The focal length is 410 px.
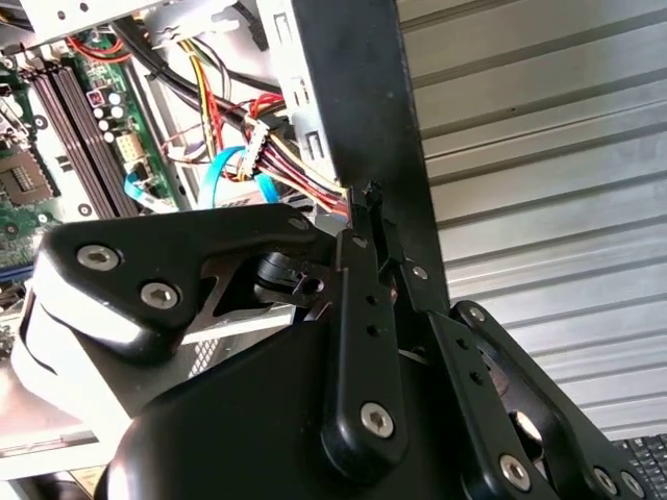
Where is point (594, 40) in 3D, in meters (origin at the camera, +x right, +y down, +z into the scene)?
(0.191, -0.152, 0.297)

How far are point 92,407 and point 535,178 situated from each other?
0.351m

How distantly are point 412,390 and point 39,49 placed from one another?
348mm

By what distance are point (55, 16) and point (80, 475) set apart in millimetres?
544

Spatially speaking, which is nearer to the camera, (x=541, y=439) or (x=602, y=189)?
(x=541, y=439)

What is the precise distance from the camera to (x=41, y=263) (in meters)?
0.072

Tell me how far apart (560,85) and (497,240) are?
13.1cm

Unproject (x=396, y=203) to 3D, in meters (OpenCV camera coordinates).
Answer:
(0.027, -0.019, 0.173)

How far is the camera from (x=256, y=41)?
30.2 cm

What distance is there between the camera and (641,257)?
363 mm

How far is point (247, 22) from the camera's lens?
0.298m

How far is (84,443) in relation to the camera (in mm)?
244

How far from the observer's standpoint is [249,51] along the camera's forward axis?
30.8 cm

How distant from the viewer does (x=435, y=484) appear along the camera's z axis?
6.8 centimetres

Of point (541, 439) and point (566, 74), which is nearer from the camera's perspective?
point (541, 439)

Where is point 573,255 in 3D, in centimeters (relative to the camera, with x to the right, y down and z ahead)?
(21.6, 0.7, 36.6)

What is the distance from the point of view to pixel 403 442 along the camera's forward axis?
0.216ft

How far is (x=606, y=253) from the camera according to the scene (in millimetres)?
363

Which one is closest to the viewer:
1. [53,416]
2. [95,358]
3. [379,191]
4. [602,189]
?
[95,358]

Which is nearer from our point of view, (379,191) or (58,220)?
(379,191)

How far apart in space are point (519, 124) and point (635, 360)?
275mm

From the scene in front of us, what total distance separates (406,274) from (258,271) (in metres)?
0.043

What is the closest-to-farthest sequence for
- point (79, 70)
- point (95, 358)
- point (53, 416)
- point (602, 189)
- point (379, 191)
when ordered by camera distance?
point (95, 358)
point (379, 191)
point (53, 416)
point (79, 70)
point (602, 189)
